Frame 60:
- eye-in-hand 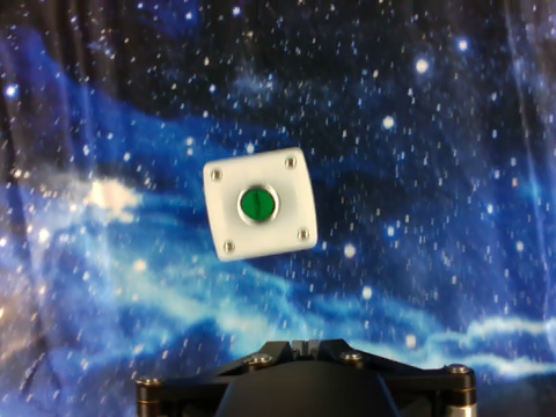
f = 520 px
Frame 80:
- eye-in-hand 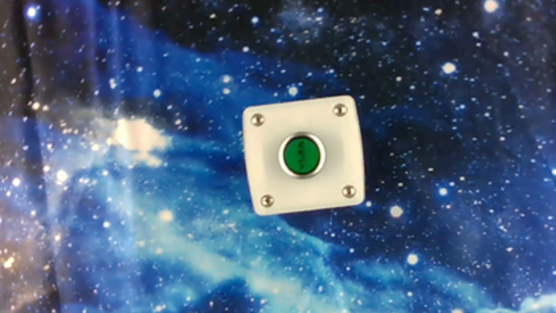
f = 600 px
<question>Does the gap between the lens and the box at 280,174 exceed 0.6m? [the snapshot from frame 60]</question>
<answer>No</answer>
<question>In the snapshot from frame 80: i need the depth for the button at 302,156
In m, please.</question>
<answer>0.366</answer>
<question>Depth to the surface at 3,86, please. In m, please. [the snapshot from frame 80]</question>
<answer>0.472</answer>
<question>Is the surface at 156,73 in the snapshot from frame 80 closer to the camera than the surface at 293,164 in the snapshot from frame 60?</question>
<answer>No</answer>
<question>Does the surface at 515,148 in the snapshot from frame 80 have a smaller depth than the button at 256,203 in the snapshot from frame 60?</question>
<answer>No</answer>
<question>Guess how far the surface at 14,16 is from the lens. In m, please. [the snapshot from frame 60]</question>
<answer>0.450</answer>
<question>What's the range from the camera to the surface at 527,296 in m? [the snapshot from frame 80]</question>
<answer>0.426</answer>
